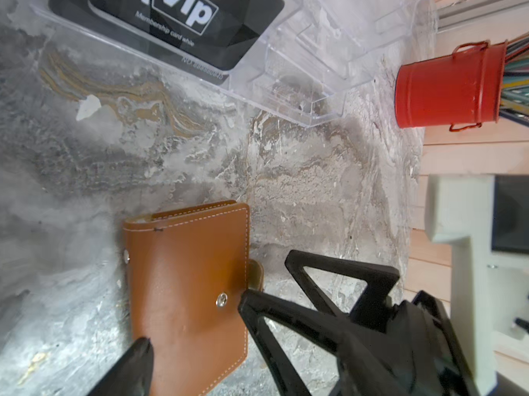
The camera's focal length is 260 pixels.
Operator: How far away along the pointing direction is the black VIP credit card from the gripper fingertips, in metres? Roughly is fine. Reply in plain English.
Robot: Close to 0.08 m.
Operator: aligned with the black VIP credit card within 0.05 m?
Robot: Nope.
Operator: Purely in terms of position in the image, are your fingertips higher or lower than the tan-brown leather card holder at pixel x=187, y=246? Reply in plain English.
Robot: The fingertips are lower in the image.
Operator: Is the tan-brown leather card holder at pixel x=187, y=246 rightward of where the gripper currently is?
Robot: Nope.
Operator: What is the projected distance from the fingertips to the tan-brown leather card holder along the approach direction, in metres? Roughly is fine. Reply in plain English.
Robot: It's 0.05 m.
